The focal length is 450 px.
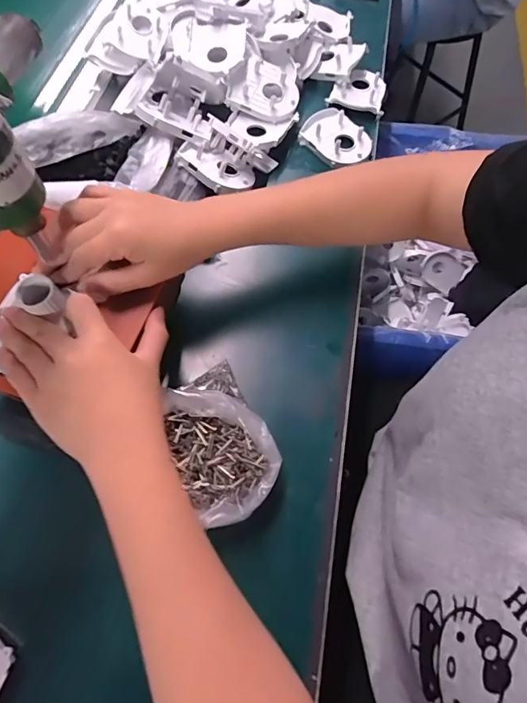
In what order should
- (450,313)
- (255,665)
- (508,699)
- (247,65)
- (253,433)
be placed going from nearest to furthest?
(508,699) < (255,665) < (253,433) < (247,65) < (450,313)

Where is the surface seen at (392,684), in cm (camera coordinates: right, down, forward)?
(9.2, 22.9, 36.5)

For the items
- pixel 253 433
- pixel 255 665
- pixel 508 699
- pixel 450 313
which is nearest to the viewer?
pixel 508 699

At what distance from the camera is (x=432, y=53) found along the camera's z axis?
1.215 metres

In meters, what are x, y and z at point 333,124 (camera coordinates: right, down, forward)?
(0.085, -0.279, 0.505)

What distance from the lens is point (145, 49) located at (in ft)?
1.603

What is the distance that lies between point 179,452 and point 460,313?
0.516 metres

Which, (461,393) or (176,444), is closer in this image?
(461,393)

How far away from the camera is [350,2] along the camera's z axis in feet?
2.005

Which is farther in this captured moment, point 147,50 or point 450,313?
point 450,313

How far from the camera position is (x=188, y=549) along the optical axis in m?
0.286

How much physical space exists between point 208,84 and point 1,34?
27.5 centimetres

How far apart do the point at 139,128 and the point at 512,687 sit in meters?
0.534

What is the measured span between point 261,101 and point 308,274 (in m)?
0.215

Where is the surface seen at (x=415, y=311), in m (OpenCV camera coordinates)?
(0.273, -0.081, 0.801)

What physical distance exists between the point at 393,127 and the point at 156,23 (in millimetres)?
422

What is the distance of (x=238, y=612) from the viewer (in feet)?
0.940

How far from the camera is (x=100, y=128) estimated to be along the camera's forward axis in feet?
1.525

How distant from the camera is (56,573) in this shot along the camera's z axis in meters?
0.372

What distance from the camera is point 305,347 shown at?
42.7cm

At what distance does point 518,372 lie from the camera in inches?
10.50

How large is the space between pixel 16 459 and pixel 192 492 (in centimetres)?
15.0

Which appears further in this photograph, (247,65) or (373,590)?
(247,65)
